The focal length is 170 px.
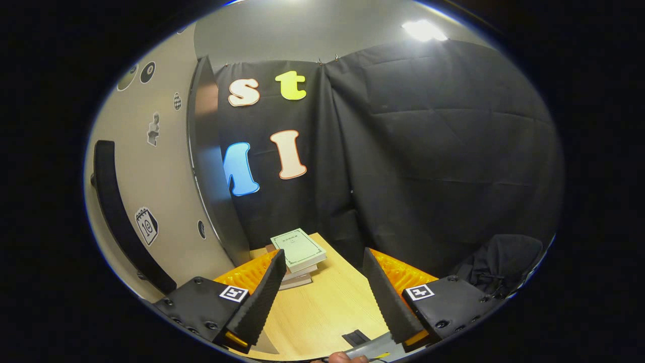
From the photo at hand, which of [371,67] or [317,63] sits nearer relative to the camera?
[371,67]

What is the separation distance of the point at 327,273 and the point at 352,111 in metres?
0.954

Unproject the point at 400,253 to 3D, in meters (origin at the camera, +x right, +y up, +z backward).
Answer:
(0.453, -0.456, -0.789)

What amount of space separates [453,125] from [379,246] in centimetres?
84.4

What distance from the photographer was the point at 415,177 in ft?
2.204

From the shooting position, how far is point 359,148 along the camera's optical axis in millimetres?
839

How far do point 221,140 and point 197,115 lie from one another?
0.469 metres

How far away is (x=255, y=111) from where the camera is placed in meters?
0.743

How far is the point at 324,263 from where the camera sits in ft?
2.195

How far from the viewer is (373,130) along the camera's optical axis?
0.766m

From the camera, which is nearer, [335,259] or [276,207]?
[335,259]

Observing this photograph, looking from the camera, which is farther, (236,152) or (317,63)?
(317,63)

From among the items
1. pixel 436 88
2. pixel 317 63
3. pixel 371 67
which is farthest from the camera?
pixel 317 63

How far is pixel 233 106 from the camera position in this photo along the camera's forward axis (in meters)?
0.670

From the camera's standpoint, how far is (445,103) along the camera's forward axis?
17.85 inches

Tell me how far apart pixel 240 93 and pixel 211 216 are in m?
0.788

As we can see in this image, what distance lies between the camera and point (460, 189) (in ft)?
1.703

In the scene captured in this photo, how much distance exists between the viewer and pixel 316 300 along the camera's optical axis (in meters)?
0.467

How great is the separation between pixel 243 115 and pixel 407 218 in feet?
3.490

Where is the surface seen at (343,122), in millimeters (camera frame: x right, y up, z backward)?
(120, 411, -861)

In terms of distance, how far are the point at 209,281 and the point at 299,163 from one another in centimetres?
87.0

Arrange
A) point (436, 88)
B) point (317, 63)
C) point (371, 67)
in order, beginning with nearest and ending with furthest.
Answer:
1. point (436, 88)
2. point (371, 67)
3. point (317, 63)

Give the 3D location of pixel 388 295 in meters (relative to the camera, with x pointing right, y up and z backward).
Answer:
(0.042, -0.080, -0.074)
